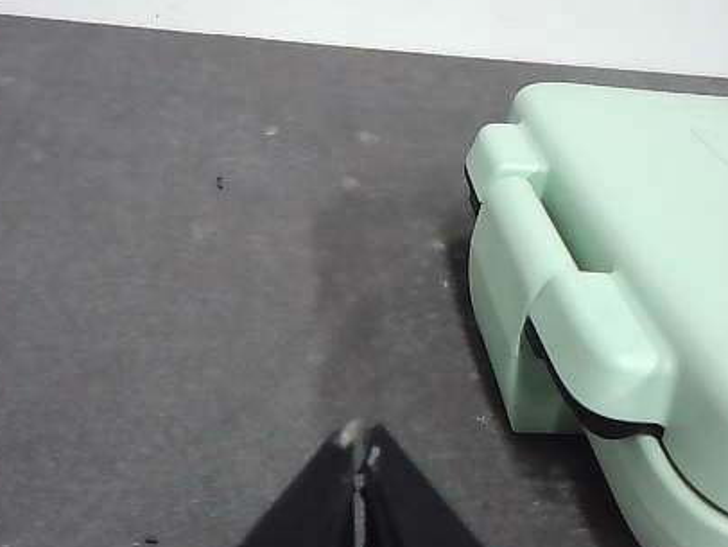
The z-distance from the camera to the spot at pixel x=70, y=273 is 36.3 cm.
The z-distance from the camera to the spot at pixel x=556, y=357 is 24.6 cm.
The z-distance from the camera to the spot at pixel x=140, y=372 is 31.1 cm.
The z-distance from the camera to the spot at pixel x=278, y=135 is 51.8 cm.
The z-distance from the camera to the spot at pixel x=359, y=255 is 40.2 cm.
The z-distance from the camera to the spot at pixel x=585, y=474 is 29.1 cm.
